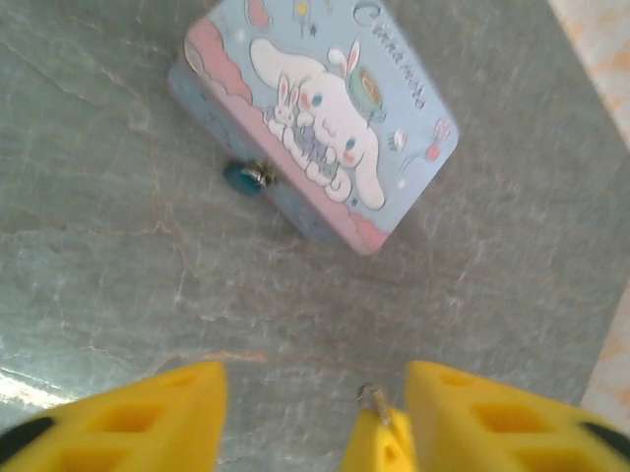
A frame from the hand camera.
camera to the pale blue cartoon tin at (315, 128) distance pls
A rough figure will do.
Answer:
23 centimeters
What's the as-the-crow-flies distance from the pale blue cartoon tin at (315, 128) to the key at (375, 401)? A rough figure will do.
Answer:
16 centimeters
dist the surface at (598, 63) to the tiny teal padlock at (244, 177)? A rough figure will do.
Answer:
54 centimeters
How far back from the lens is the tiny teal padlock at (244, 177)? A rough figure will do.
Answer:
26 centimeters
